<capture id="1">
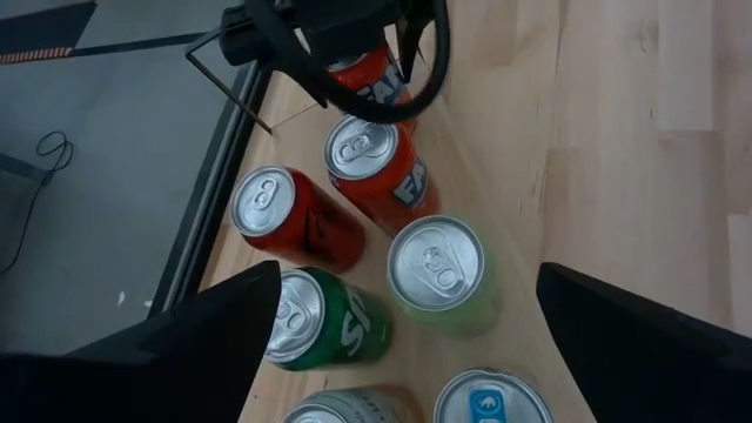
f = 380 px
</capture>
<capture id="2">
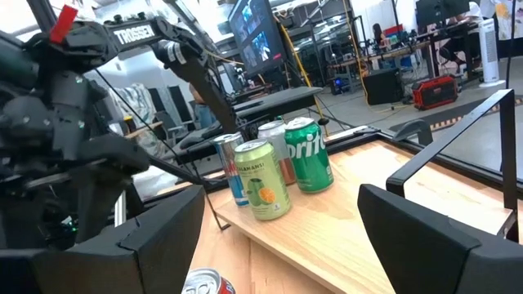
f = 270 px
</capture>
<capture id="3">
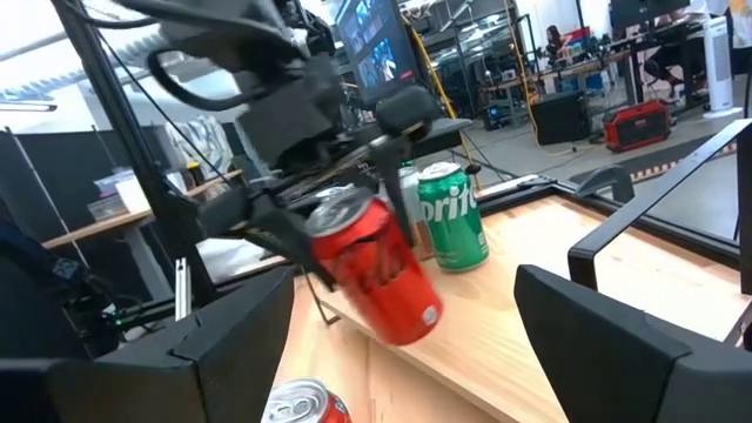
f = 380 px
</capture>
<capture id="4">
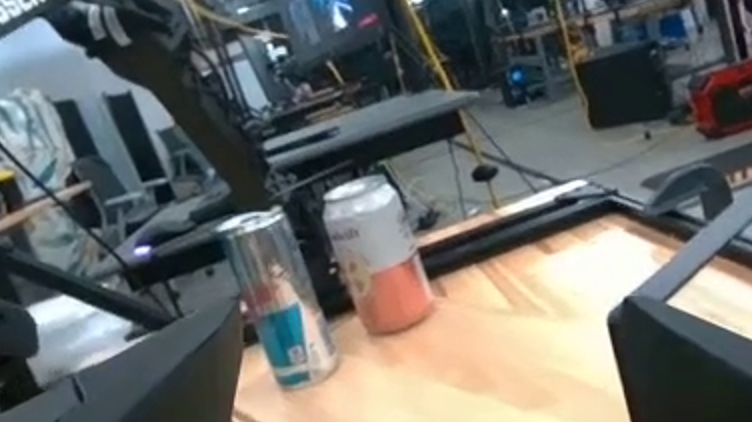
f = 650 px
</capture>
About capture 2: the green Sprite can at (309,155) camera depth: 17.5 inches
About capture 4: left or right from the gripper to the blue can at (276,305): left
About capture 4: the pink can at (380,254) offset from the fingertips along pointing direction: 15.0 inches
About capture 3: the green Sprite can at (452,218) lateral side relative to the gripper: right
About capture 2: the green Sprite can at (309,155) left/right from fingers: right: 2.9 inches
